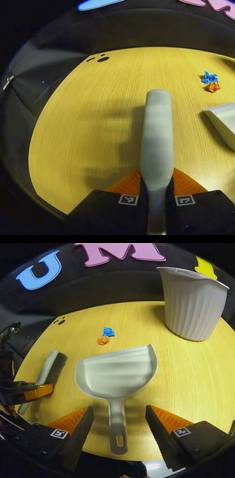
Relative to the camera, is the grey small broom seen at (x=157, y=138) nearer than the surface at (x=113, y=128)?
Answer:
Yes
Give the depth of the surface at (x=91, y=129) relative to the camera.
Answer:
9.0 inches
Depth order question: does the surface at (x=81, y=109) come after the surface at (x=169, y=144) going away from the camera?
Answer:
Yes
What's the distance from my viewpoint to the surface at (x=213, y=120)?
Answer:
5.4 inches
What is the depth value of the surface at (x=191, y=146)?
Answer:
5.7 inches
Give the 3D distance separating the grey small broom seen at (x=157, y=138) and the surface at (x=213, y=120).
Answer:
5.2 inches
